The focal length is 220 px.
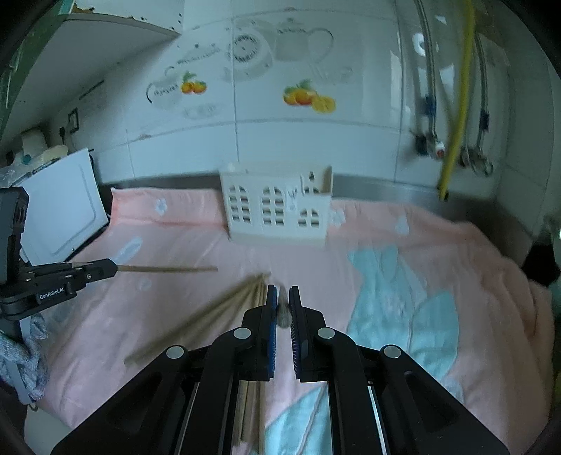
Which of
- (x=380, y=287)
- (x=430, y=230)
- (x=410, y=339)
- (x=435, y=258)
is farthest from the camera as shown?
(x=430, y=230)

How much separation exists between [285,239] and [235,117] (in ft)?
0.878

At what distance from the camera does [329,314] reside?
0.273 m

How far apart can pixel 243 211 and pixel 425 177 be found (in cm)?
38.7

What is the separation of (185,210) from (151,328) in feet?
0.972

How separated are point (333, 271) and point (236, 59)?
0.443 metres

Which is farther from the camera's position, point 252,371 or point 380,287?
point 380,287

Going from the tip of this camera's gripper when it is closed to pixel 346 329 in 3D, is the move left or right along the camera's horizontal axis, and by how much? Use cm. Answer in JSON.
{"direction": "right", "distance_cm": 8.4}

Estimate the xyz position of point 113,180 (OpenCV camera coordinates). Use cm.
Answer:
(-52.0, -18.2, 51.2)

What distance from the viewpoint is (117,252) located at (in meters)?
0.393

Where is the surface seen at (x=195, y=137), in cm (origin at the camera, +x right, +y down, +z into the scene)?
(-18.6, -22.4, 41.6)

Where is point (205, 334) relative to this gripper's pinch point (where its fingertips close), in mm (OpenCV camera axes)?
(-95, 87, 117)

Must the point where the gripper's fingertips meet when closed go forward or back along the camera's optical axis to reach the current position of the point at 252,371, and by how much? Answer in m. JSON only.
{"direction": "back", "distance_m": 0.068}

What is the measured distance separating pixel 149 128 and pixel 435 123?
2.061ft

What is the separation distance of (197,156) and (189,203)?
0.360 feet

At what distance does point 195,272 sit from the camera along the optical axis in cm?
34.6

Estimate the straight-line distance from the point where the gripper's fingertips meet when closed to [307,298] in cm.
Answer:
18.0

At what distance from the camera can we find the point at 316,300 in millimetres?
295

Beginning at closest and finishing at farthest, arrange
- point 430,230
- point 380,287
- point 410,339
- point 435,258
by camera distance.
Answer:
point 410,339 < point 380,287 < point 435,258 < point 430,230

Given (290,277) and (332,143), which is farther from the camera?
(332,143)

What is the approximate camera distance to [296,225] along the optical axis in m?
0.377

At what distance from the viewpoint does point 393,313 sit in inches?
10.32

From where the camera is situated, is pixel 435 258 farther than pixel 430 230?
No

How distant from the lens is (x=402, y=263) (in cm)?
35.2

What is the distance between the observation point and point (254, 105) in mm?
364

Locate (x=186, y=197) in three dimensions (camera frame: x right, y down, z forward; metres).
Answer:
(-0.214, -0.093, 0.457)

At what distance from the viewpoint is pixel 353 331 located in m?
0.244
